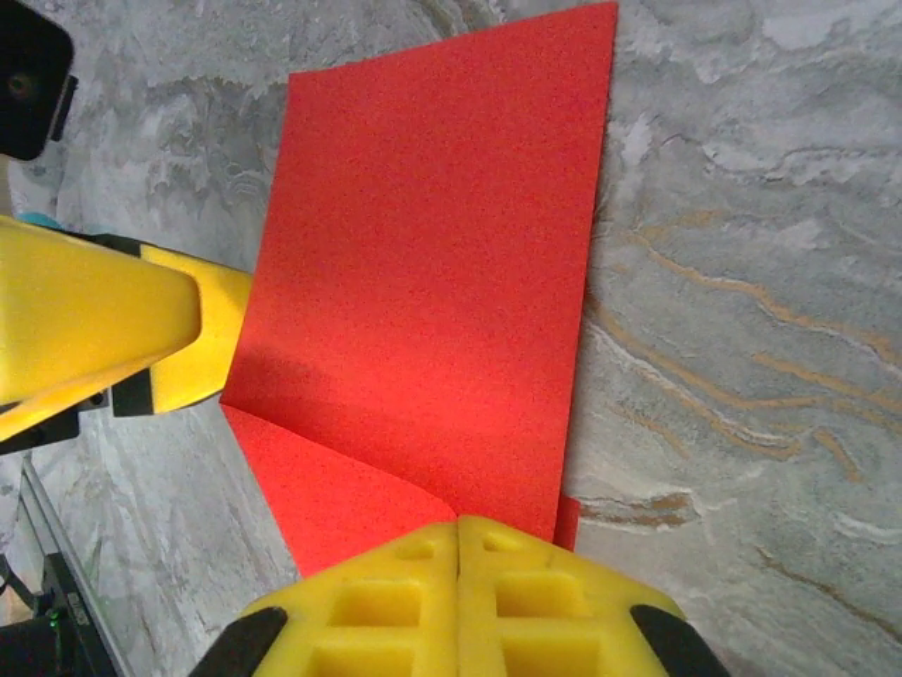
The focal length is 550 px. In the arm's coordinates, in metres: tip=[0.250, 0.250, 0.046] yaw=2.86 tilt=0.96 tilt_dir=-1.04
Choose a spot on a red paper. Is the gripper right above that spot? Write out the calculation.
Red paper: pixel (396, 398)
Where the gripper would land: (558, 525)
Error right in the picture ≈ -0.043 m
Error up in the picture ≈ 0.028 m
Picture right, in the arm's axes = (cos(yaw), sin(yaw)) = (cos(2.86), sin(2.86)) = (-0.961, 0.278)
Picture up, in the arm's axes = (-sin(yaw), cos(yaw)) = (-0.278, -0.961)
Move = error right × picture right + error up × picture up = -0.043 × (-0.961, 0.278) + 0.028 × (-0.278, -0.961) = (0.034, -0.039) m
Goal = tip + move = (0.250, 0.250) + (0.034, -0.039) = (0.284, 0.211) m
Length of the move = √(0.034² + (-0.039)²) = 0.052 m
Lined up (within 0.02 m)? 0.052 ≥ 0.02, so no
